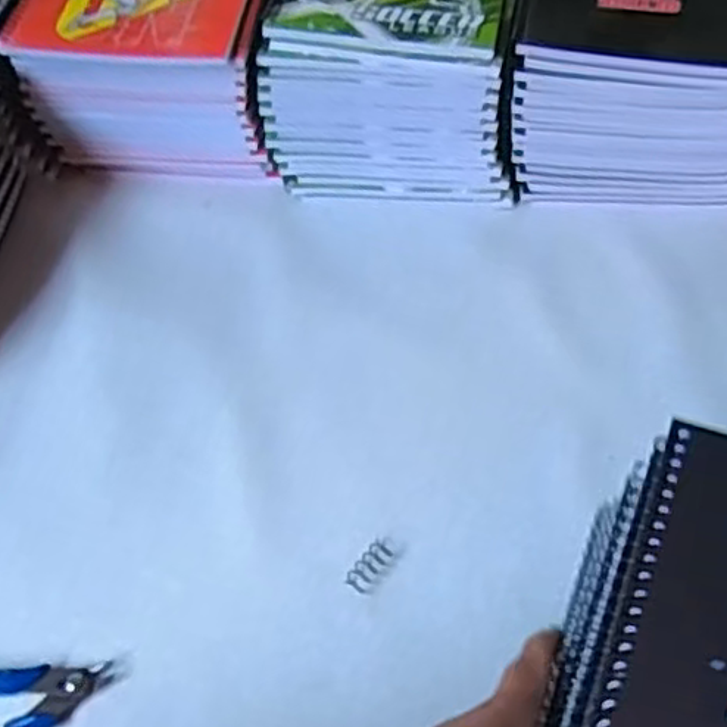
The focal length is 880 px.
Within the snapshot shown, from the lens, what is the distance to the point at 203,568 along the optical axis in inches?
17.92

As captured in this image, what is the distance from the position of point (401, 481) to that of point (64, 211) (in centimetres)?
32.0

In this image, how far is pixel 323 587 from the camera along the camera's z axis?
0.447m

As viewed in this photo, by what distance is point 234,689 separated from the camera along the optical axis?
0.415 m

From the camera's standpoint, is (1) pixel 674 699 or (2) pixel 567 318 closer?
(1) pixel 674 699

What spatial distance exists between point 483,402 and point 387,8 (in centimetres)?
26.3

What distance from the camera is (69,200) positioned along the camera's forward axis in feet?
2.060

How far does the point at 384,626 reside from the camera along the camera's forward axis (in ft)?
1.425

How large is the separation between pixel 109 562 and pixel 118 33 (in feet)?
1.082

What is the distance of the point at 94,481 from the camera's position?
490 millimetres

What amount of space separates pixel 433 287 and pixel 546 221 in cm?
10.5

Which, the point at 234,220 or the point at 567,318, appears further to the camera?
the point at 234,220

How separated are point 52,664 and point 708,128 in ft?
1.609

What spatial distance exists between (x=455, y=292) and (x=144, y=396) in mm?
206

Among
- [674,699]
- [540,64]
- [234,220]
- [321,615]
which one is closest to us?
[674,699]

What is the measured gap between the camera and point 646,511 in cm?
31.1

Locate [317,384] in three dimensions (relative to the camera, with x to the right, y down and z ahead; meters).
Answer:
(-0.028, 0.013, 0.526)

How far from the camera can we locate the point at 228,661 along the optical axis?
1.390 ft

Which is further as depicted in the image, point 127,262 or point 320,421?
point 127,262

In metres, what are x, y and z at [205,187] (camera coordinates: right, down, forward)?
(-0.114, -0.127, 0.634)

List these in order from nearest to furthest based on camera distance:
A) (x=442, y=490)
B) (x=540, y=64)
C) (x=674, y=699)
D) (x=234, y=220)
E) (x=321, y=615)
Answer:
(x=674, y=699) → (x=321, y=615) → (x=442, y=490) → (x=540, y=64) → (x=234, y=220)

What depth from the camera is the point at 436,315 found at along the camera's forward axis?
558mm

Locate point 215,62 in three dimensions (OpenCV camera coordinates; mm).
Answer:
(-91, -185, 540)
